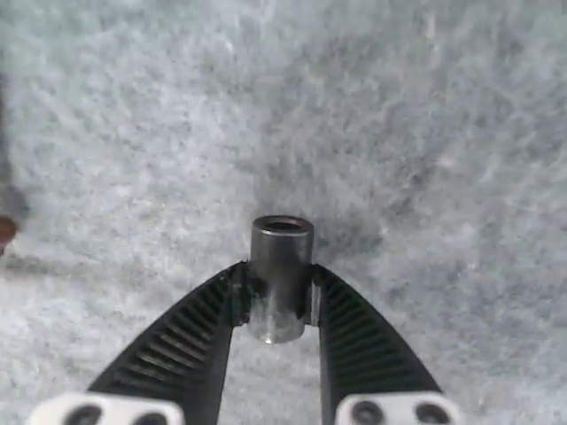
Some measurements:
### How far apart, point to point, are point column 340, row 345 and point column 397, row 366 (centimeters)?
They're about 1.4 cm apart.

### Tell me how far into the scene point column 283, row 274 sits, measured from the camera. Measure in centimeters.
About 11.2 cm from the camera.

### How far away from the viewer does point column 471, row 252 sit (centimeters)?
I'd estimate 13.2 cm.

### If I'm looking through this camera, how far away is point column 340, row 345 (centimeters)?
9.4 cm or so.

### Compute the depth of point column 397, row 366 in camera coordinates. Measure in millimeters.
Around 86 mm.

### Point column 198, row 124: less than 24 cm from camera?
Yes

